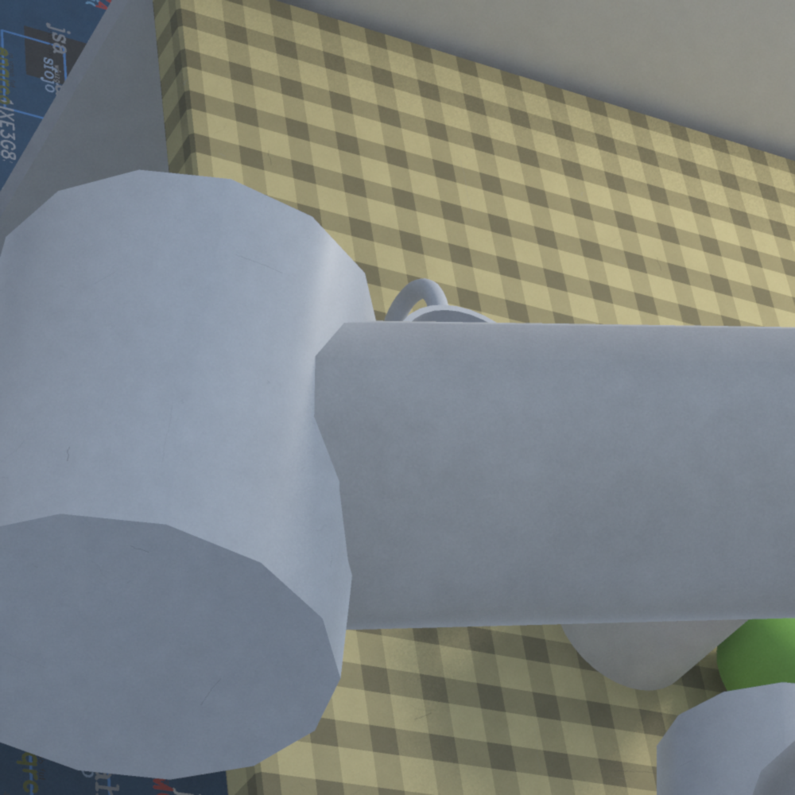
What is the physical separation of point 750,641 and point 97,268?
2.117ft

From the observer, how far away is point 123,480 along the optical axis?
1.538 ft

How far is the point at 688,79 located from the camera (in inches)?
54.49

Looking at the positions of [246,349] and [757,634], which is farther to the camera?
[757,634]

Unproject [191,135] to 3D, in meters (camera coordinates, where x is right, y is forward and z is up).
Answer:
(-0.107, 1.175, 0.136)

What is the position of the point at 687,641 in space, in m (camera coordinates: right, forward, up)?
(0.137, 1.068, -0.115)

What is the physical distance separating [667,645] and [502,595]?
0.553 meters

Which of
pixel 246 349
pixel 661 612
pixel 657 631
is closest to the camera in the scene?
pixel 246 349

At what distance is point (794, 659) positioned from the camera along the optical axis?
108.5cm

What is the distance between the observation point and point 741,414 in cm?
53.9

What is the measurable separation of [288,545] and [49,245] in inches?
3.93

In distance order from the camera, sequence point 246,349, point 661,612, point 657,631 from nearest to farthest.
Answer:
point 246,349 < point 661,612 < point 657,631

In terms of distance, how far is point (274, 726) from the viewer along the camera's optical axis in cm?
51.2

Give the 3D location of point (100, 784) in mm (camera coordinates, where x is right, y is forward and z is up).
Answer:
(-256, 1946, -333)

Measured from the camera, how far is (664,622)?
106.0 cm

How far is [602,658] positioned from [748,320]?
308 millimetres

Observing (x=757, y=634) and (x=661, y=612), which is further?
(x=757, y=634)

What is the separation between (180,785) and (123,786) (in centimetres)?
5.6

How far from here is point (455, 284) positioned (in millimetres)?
1209

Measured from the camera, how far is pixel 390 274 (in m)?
1.188

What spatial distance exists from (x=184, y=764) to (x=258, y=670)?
0.044m

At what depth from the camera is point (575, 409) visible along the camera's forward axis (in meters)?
0.527
